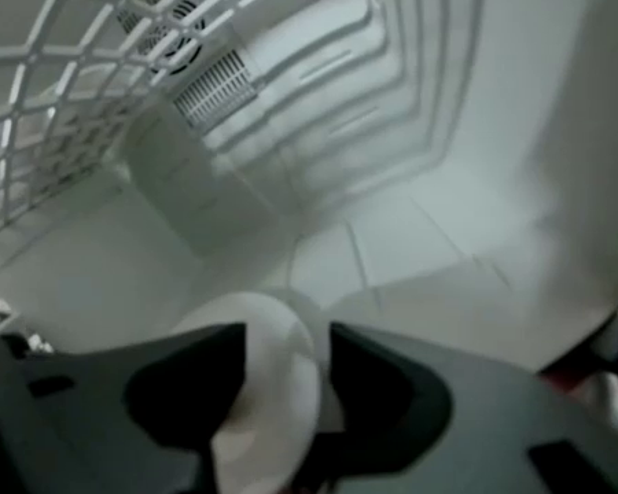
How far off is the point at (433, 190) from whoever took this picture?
Around 16.5 cm.
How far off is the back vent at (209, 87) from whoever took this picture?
Around 15.5 cm.
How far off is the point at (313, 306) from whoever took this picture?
Around 14.7 cm.
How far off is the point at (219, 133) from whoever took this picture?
Around 18.5 cm.
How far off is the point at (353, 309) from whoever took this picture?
Around 13.1 cm.
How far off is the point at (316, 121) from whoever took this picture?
Around 18.0 cm.
